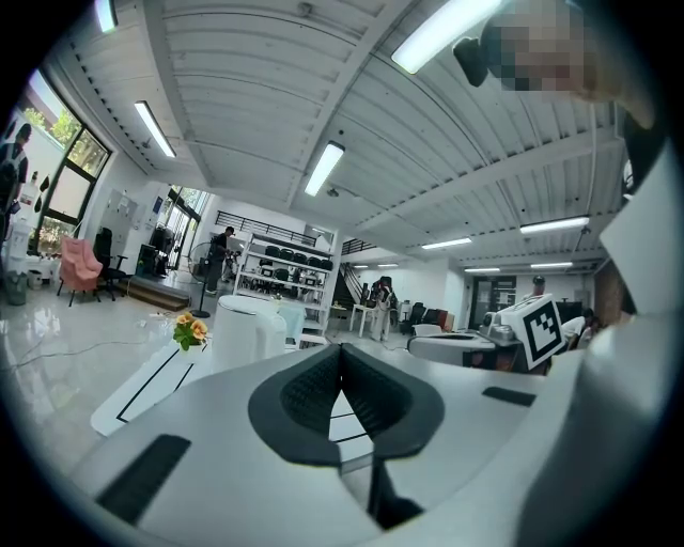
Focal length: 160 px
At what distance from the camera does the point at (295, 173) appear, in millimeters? 2469 mm
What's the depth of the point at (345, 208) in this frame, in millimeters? 3437 mm
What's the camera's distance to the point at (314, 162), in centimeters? 215.7 cm
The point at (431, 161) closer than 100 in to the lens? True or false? True
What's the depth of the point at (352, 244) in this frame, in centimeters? 577.0 cm
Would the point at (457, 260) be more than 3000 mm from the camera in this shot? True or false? True
